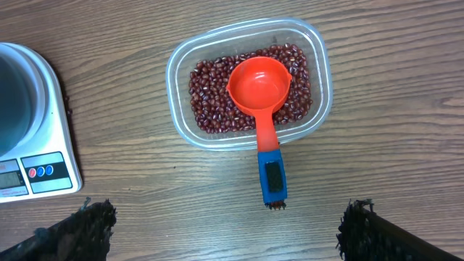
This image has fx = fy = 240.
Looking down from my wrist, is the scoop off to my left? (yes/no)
No
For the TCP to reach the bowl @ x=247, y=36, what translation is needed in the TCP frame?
Right 1.6 centimetres, up 5.8 centimetres, forward 17.6 centimetres
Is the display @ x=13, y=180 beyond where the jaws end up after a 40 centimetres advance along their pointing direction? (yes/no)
No
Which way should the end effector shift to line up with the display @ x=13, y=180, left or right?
Left
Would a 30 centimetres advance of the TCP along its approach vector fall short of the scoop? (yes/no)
No
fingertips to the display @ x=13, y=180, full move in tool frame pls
Left 31.6 centimetres, down 13.7 centimetres, forward 20.4 centimetres
